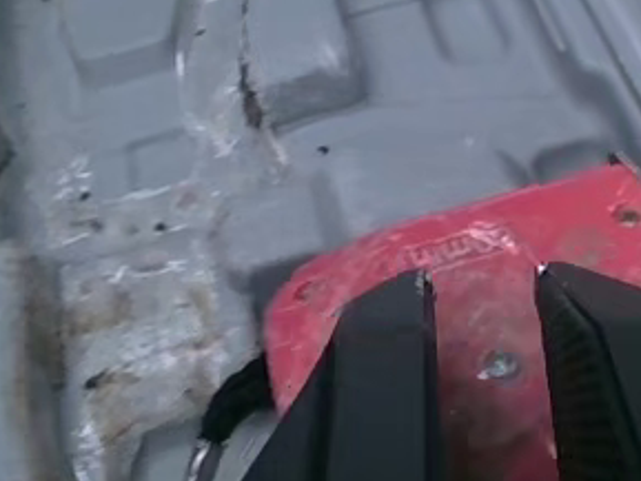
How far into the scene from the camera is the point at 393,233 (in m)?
0.125

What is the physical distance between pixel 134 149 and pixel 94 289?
0.101 feet

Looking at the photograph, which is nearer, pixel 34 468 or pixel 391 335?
pixel 391 335

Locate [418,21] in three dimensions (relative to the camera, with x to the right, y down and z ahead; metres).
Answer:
(0.019, -0.043, 0.169)

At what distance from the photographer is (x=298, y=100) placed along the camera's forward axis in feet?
0.530

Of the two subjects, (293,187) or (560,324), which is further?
(293,187)

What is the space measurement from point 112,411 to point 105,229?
3.6 cm

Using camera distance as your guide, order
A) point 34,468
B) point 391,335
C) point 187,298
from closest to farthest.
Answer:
point 391,335
point 34,468
point 187,298

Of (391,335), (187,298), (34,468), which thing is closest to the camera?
(391,335)

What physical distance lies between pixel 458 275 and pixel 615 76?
5.2cm

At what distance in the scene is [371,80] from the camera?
0.536 feet

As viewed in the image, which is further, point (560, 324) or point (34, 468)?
point (34, 468)

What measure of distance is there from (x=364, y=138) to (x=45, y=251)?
59 mm

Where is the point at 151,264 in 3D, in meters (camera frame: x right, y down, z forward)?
(-0.028, 0.004, 0.154)

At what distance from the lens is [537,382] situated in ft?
0.343

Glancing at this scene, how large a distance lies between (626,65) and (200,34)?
0.087 meters

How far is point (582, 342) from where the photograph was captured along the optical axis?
7.8cm

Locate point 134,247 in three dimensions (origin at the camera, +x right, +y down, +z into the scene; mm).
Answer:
(-32, 1, 157)

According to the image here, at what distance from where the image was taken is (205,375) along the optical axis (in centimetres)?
14.0

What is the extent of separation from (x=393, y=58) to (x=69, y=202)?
0.066 m

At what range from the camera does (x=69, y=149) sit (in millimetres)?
173

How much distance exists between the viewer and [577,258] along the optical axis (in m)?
0.114

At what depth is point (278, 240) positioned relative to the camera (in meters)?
0.145
